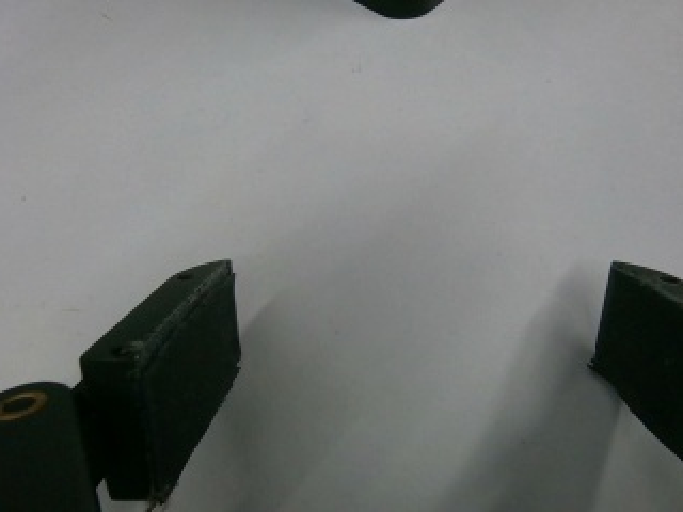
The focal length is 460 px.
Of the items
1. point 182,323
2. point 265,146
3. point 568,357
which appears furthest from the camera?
point 265,146

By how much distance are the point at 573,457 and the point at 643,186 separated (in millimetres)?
82

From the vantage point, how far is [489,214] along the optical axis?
130mm

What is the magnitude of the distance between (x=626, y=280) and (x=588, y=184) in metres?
0.058

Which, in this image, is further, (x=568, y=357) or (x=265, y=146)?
(x=265, y=146)

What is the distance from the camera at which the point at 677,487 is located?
0.274 feet

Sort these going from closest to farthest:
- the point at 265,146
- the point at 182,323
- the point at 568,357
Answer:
the point at 182,323, the point at 568,357, the point at 265,146

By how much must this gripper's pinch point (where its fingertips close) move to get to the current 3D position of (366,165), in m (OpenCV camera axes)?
(-0.011, -0.035, 0.029)

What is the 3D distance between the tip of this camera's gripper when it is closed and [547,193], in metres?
0.053

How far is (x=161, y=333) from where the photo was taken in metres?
0.071

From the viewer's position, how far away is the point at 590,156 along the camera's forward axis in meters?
0.136

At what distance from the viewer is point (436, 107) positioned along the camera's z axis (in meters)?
0.149

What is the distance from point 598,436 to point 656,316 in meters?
0.044

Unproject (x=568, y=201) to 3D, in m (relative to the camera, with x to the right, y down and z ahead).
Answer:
(0.066, -0.016, 0.130)

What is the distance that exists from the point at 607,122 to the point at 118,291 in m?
0.154

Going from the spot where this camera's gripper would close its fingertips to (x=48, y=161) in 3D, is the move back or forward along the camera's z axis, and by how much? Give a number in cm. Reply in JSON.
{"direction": "forward", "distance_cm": 4.3}

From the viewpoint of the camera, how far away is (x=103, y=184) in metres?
0.149

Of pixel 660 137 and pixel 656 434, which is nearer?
pixel 656 434

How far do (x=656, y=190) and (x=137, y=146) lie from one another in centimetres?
16.1

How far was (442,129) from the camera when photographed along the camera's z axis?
14.5 cm

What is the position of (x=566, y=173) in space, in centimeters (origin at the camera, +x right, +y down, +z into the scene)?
(6.8, -2.5, 13.4)

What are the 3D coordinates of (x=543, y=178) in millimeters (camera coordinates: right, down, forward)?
(61, -23, 135)

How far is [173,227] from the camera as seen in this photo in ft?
0.462

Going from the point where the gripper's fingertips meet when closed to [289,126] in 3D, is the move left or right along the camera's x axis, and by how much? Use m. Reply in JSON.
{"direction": "left", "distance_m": 0.035}

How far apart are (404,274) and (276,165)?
0.173 feet

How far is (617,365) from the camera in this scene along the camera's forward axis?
0.287ft
